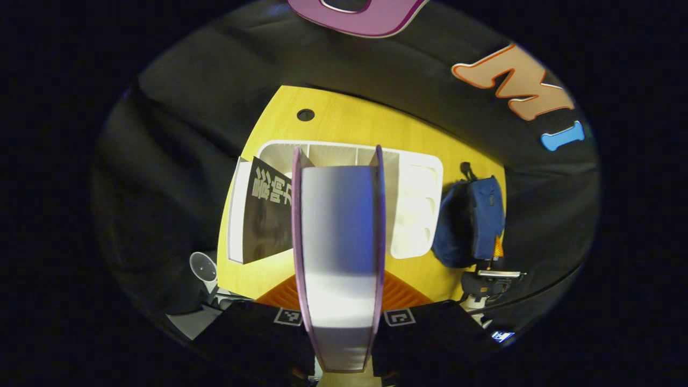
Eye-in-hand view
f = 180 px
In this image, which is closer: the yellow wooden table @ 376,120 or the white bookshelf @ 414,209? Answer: the white bookshelf
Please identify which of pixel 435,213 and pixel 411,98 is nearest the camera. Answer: pixel 435,213
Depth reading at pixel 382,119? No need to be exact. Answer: roughly 524 mm
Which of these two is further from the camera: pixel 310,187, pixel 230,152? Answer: pixel 230,152
